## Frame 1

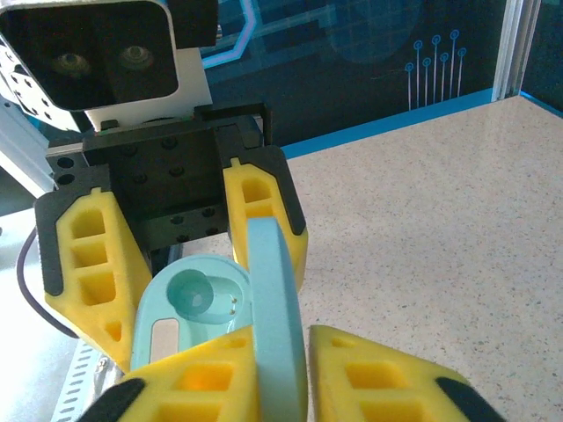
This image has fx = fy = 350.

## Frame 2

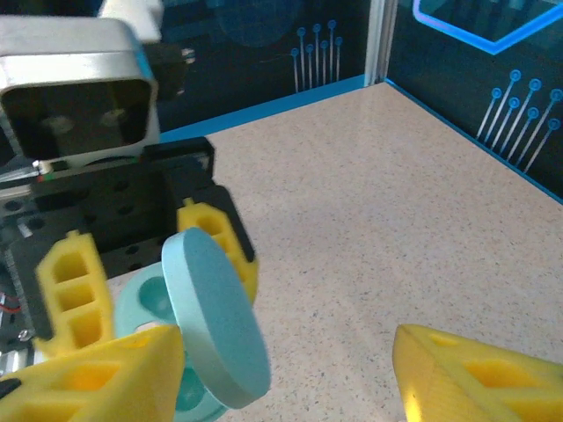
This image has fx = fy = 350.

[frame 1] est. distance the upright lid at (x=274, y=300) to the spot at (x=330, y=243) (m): 0.445
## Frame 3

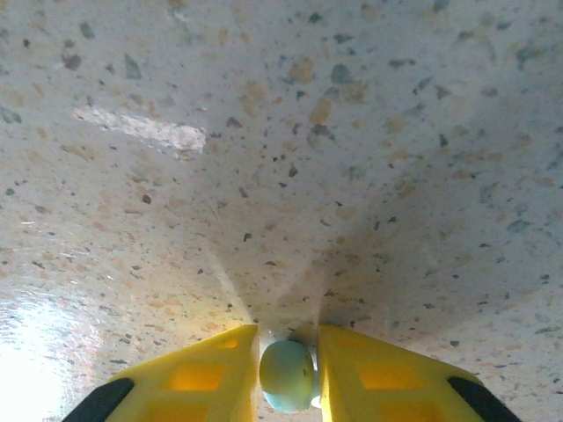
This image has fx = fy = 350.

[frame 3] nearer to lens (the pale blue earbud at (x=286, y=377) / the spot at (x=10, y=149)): spot at (x=10, y=149)
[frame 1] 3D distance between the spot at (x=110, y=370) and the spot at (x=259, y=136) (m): 0.431
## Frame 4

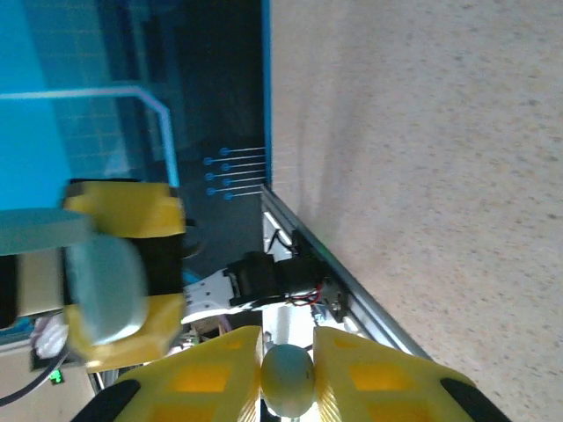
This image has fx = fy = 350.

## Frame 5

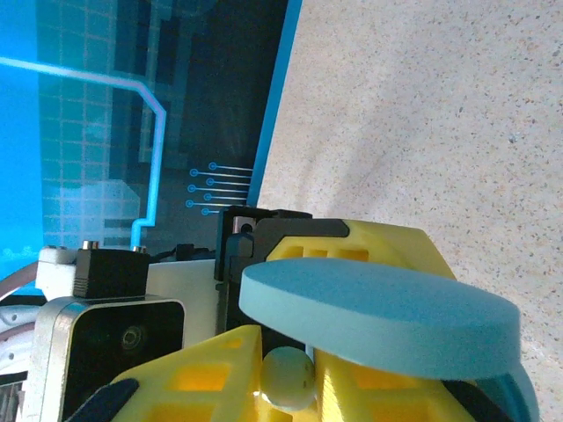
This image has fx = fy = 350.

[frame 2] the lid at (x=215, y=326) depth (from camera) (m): 0.100
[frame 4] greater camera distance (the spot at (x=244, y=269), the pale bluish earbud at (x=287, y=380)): spot at (x=244, y=269)
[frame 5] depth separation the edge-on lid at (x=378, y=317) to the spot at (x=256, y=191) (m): 0.741
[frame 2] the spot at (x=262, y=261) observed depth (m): 0.492
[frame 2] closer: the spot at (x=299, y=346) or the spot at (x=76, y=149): spot at (x=76, y=149)
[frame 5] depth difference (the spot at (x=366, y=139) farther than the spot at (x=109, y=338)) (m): 0.365
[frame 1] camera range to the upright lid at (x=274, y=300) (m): 0.077
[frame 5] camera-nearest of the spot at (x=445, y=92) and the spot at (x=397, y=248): spot at (x=397, y=248)
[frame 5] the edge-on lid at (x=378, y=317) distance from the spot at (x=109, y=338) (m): 0.087
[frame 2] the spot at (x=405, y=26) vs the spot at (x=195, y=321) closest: spot at (x=195, y=321)
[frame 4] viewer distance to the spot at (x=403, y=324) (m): 0.386
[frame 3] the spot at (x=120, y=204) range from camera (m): 0.072
